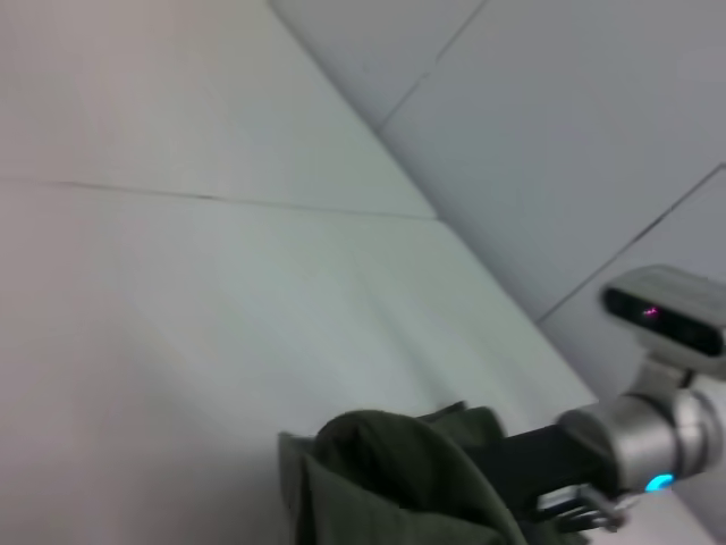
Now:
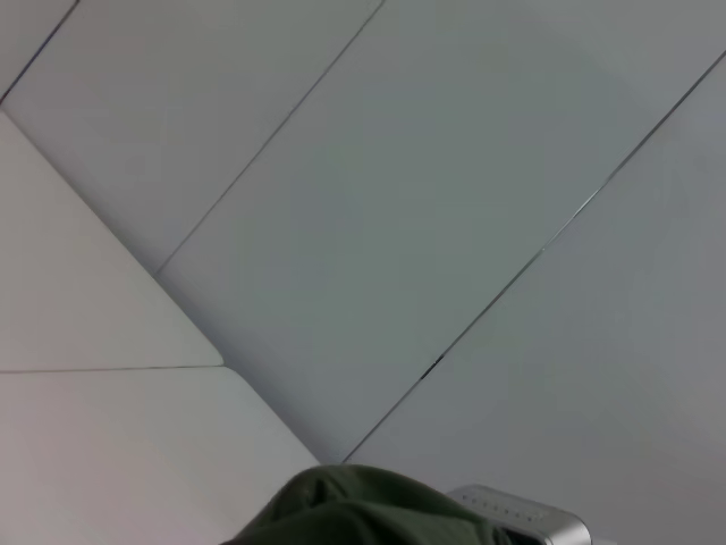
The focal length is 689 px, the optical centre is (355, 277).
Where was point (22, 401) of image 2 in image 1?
[282, 227]
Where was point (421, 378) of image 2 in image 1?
[633, 240]
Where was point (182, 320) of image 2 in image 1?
[398, 175]
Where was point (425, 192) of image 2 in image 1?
[657, 44]
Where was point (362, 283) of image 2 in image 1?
[577, 142]
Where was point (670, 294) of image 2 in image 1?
out of view
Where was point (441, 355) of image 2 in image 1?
[657, 218]
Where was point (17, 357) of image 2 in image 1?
[275, 192]
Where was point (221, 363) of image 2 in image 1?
[435, 217]
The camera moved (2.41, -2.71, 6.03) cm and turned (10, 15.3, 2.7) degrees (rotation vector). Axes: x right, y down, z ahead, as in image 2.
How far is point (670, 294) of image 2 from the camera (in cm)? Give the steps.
In image 1: out of view, so can't triangulate
Depth by eye ≈ 84.3 cm
